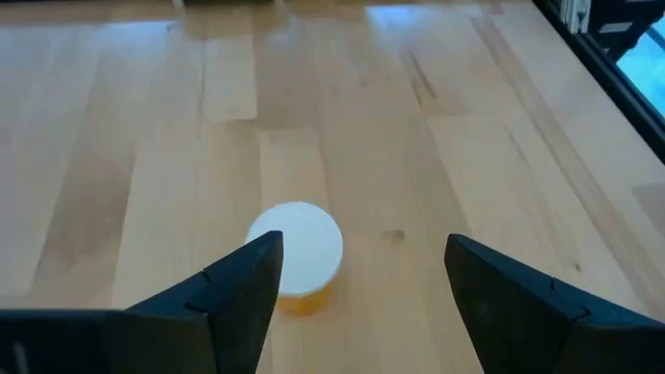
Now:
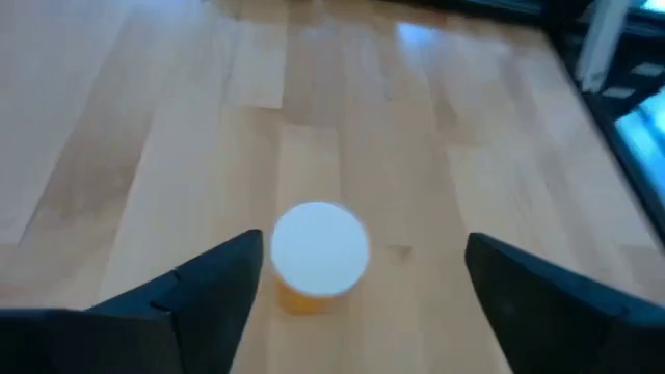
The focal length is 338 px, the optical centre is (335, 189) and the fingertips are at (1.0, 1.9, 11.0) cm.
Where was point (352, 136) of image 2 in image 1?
[330, 130]
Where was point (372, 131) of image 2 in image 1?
[350, 121]
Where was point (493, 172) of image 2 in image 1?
[482, 139]
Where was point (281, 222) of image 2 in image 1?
[253, 227]
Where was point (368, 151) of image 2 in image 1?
[348, 141]
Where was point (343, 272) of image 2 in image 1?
[317, 267]
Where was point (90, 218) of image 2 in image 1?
[91, 257]
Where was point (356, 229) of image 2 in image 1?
[329, 222]
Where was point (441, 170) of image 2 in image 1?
[426, 147]
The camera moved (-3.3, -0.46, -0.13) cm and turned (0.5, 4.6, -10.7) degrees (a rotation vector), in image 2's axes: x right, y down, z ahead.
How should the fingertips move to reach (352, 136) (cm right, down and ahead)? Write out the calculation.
Same point in image 1: (330, 130)
Lens distortion: small
With the camera's turn undone = (330, 130) rotated by (-0.5, -4.6, 10.7) degrees = (314, 130)
Disparity in x = 314 - 352 = -38 px
Pixels from centre = 314 - 335 = -21 px
Depth = (focal length * move right - pixels from centre * move ahead) / disparity = (338 * (-3.3) - (-21) * (-0.13)) / (-38) = (-1115.4 - 2.73) / (-38) = -1118.13 / (-38) = 29.4 cm
Right of the camera = (x - centre x) * depth / focal length = (352 - 335) * 29.4 / 338 = 1.5 cm
Down from the camera = (y - centre y) * depth / focal length = (136 - 189) * 29.4 / 338 = -4.6 cm
Offset = (right, down, depth) - fingertips = (1.5, -4.6, 29.4) - (1.0, 1.9, 11.0) = (0.5, -6.5, 18.4) cm
Would the fingertips close on that exact spot? no
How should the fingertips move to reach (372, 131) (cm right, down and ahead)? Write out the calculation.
Same point in image 1: (350, 121)
Lens distortion: small
With the camera's turn undone = (350, 121) rotated by (-0.5, -4.6, 10.7) degrees = (335, 126)
Disparity in x = 335 - 372 = -37 px
Pixels from centre = 335 - 335 = 0 px
Depth = (focal length * move right - pixels from centre * move ahead) / disparity = (338 * (-3.3) - 0 * (-0.13)) / (-37) = (-1115.4 - 0) / (-37) = -1115.4 / (-37) = 30.1 cm
Right of the camera = (x - centre x) * depth / focal length = (372 - 335) * 30.1 / 338 = 3.3 cm
Down from the camera = (y - centre y) * depth / focal length = (131 - 189) * 30.1 / 338 = -5.2 cm
Offset = (right, down, depth) - fingertips = (3.3, -5.2, 30.1) - (1.0, 1.9, 11.0) = (2.3, -7.1, 19.1) cm
Would the fingertips close on that exact spot? no
